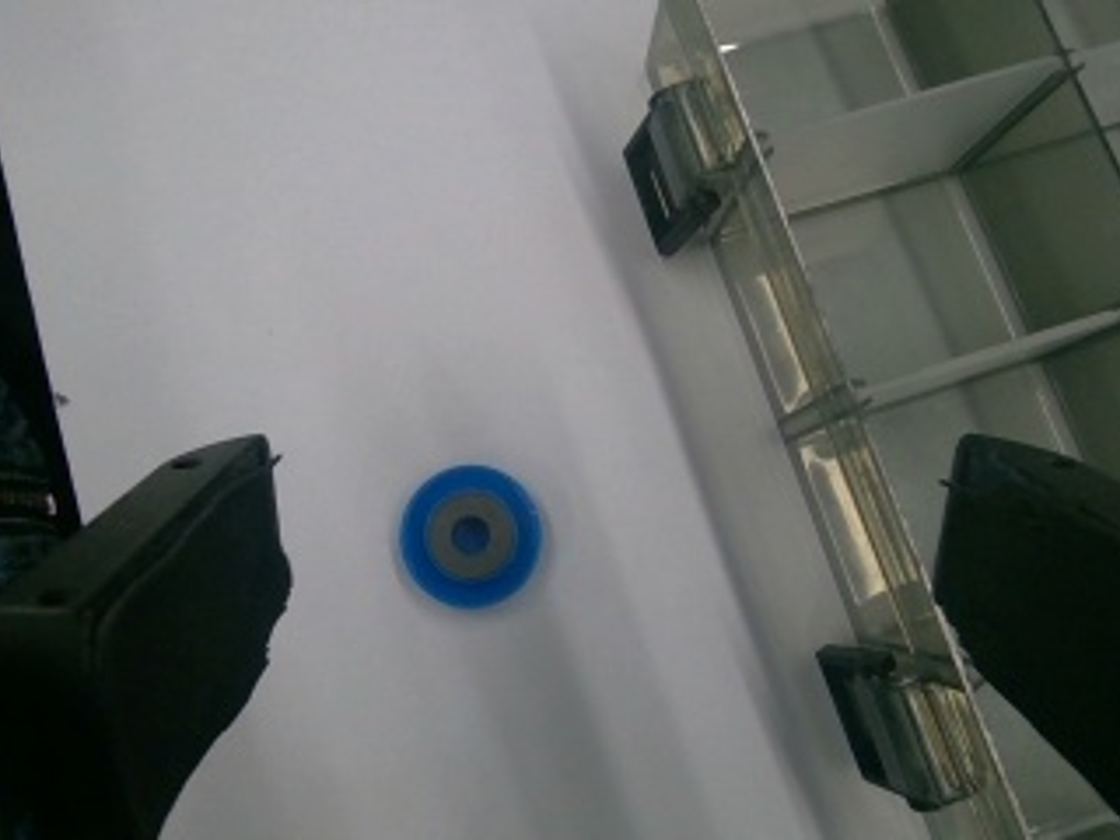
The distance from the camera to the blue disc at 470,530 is 6.3 in.
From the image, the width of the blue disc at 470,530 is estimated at 1.1 in.
